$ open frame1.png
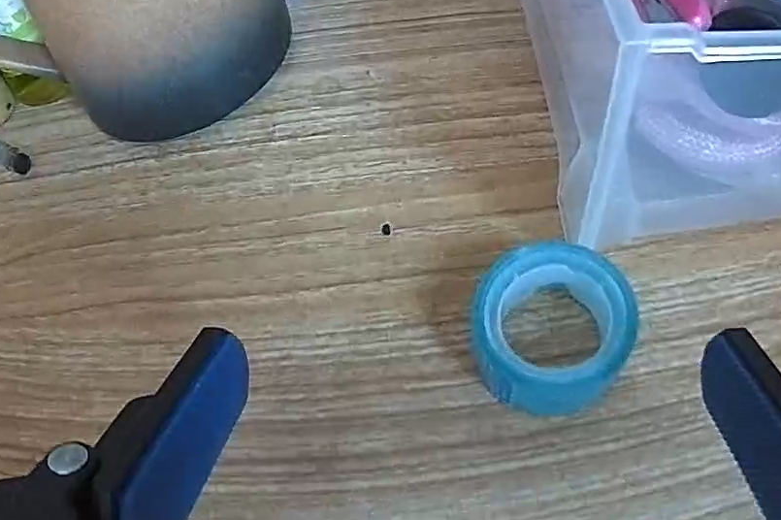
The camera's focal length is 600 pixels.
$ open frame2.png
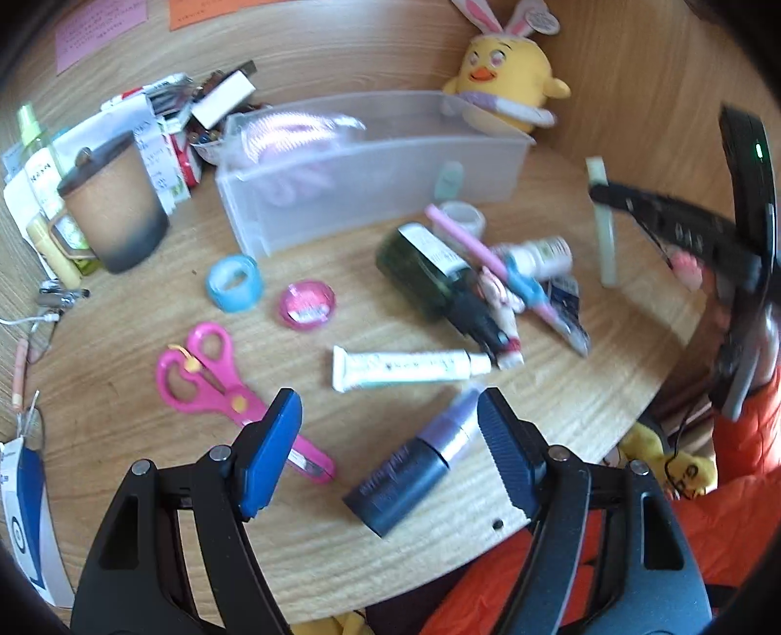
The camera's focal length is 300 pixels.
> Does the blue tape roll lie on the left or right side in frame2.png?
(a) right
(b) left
(b)
